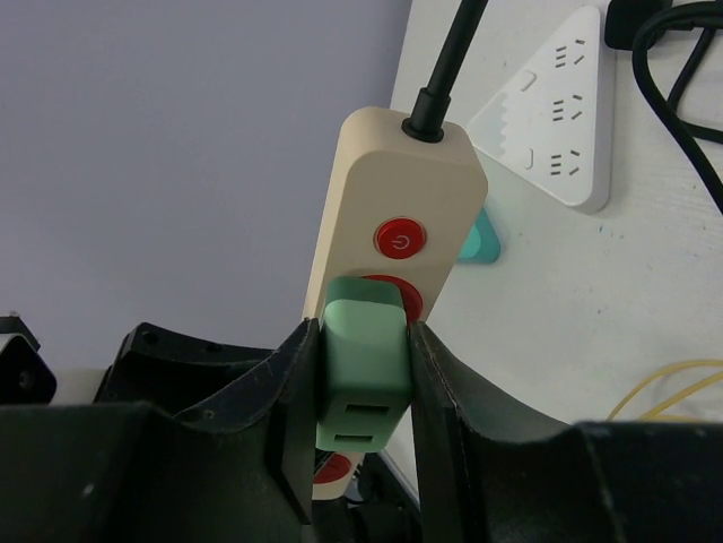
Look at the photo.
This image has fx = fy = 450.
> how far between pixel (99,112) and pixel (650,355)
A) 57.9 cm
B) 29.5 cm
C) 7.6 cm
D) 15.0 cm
A) 57.9 cm
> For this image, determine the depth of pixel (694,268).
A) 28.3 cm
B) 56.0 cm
A) 28.3 cm
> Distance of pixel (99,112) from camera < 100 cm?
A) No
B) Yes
B) Yes
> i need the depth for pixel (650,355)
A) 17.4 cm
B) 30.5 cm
B) 30.5 cm
